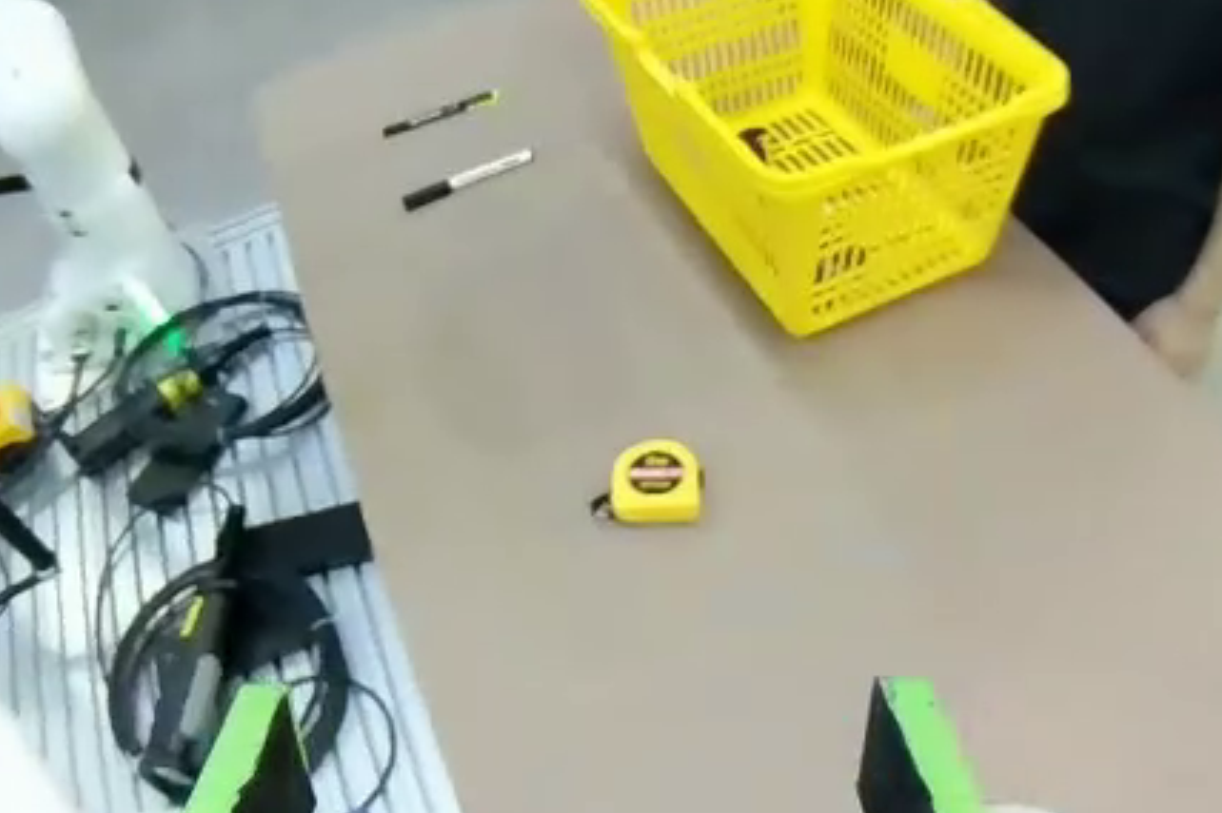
> open gripper how much for the tape measure near (652, 486)? [millimeters] Tell me briefly.
Approximately 62 millimeters.
